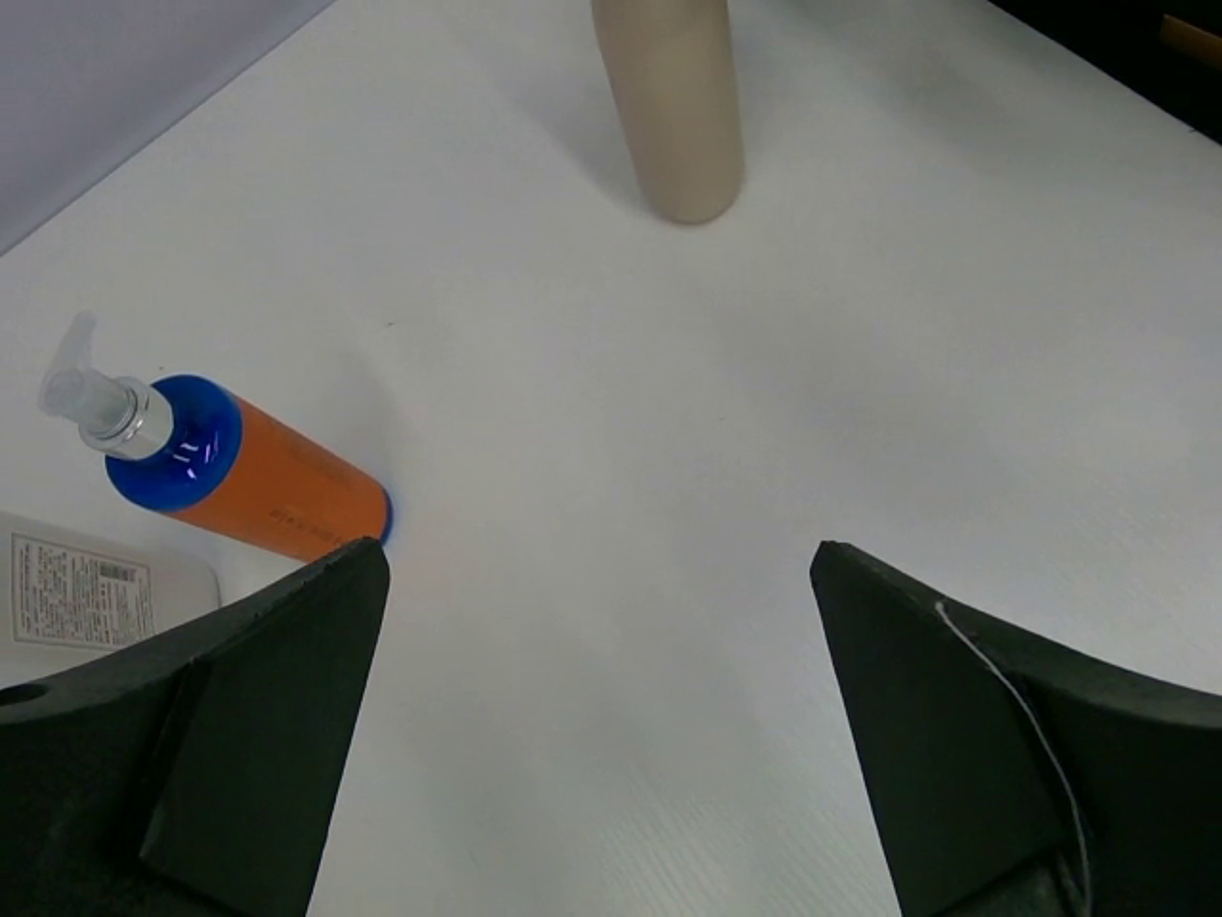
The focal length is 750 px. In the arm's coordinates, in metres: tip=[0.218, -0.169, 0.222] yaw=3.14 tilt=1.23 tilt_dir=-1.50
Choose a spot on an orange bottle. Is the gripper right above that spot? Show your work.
Orange bottle: pixel (270, 488)
Where the gripper would land: (708, 662)
Error right in the image ≈ -0.169 m
Error up in the image ≈ 0.064 m
Image right, in the arm's axes = (cos(yaw), sin(yaw)) = (cos(3.14), sin(3.14)) = (-1.000, 0.002)
Image up, in the arm's axes = (-sin(yaw), cos(yaw)) = (-0.002, -1.000)
Move = error right × image right + error up × image up = -0.169 × (-1.000, 0.002) + 0.064 × (-0.002, -1.000) = (0.169, -0.064) m
Target = tip + move = (0.218, -0.169) + (0.169, -0.064) = (0.387, -0.233) m
Distance to move = √(0.169² + (-0.064)²) = 0.181 m
Lined up (within 0.02 m)? 0.181 ≥ 0.02, so no
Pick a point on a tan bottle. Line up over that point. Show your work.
Tan bottle: pixel (673, 106)
Where the gripper would land: (708, 662)
Error right in the image ≈ 0.003 m
Error up in the image ≈ 0.241 m
Image right, in the arm's axes = (cos(yaw), sin(yaw)) = (cos(3.14), sin(3.14)) = (-1.000, 0.002)
Image up, in the arm's axes = (-sin(yaw), cos(yaw)) = (-0.002, -1.000)
Move = error right × image right + error up × image up = 0.003 × (-1.000, 0.002) + 0.241 × (-0.002, -1.000) = (-0.003, -0.241) m
Target = tip + move = (0.218, -0.169) + (-0.003, -0.241) = (0.215, -0.410) m
Distance to move = √((-0.003)² + (-0.241)²) = 0.241 m
Lined up before moving (within 0.02 m)? 0.241 ≥ 0.02, so no
